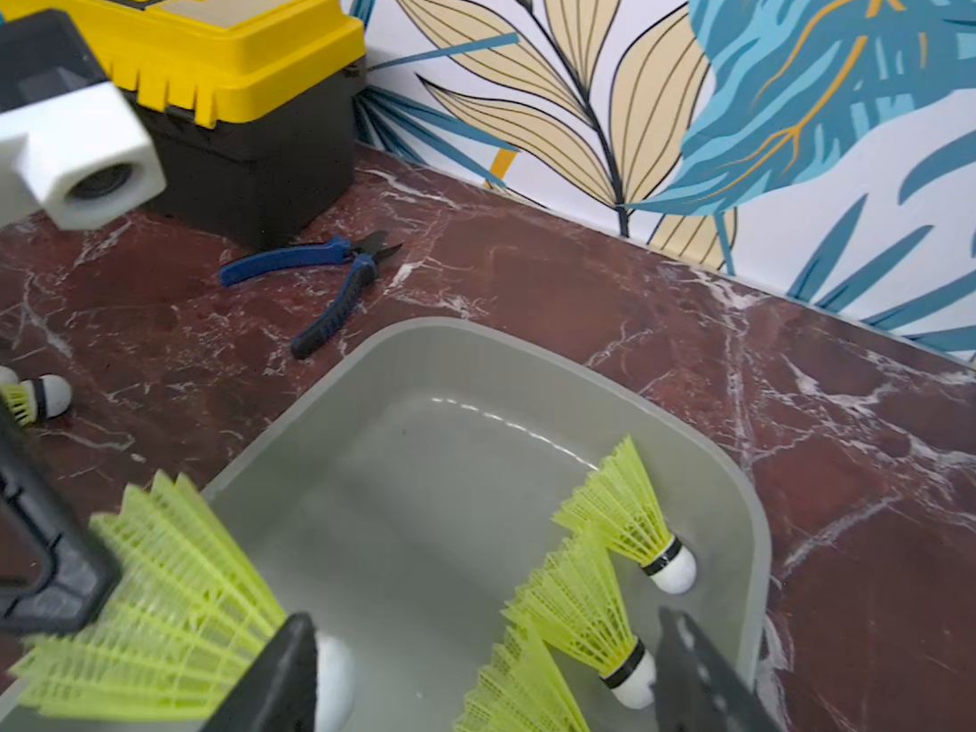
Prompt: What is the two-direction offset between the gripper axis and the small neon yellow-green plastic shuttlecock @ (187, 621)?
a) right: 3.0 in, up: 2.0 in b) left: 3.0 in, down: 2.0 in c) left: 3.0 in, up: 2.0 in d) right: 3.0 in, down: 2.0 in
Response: b)

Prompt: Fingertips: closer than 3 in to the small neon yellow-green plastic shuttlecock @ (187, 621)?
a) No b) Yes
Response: a)

